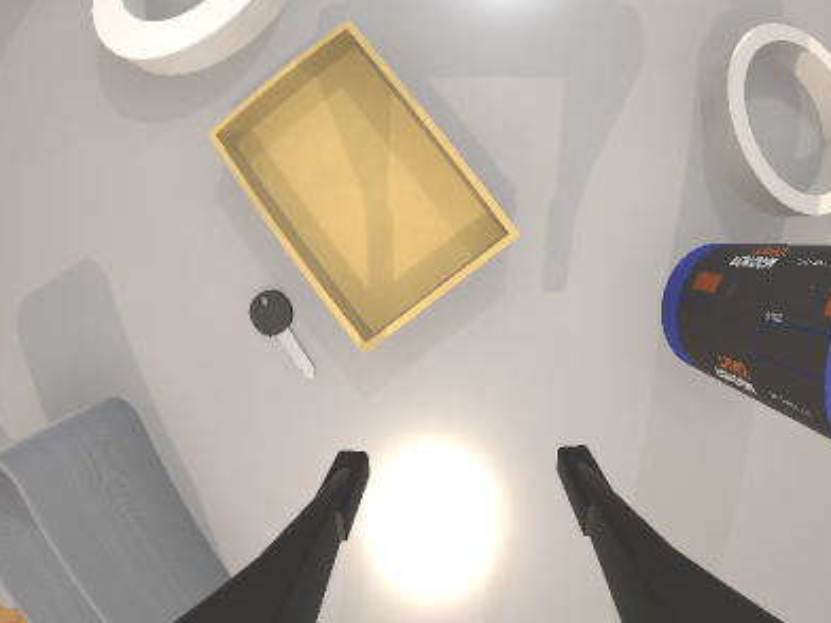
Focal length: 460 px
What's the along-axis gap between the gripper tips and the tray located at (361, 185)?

Approximately 60 millimeters.

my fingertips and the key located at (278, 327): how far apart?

approx 101 millimeters

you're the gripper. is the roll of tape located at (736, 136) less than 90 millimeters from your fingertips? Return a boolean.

False

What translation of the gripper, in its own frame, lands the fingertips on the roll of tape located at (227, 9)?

Approximately 98 millimeters left, 166 millimeters up and 39 millimeters forward.

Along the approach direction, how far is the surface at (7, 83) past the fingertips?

60 millimeters or so.

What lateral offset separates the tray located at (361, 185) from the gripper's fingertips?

Probably 40 millimeters left.

